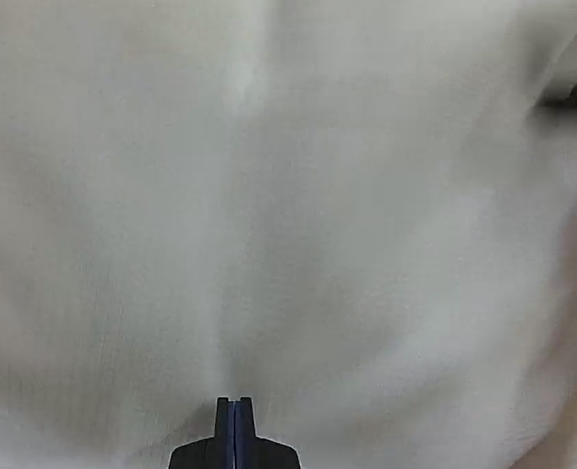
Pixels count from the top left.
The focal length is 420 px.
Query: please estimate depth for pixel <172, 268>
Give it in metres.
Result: 0.130 m
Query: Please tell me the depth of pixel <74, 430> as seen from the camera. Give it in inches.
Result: 4.6 in
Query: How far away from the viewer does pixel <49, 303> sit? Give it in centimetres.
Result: 12.0 cm
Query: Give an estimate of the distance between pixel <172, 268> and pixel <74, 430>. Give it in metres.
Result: 0.067 m
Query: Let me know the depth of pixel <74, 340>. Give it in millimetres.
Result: 121 mm
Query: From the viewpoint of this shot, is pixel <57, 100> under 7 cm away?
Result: no
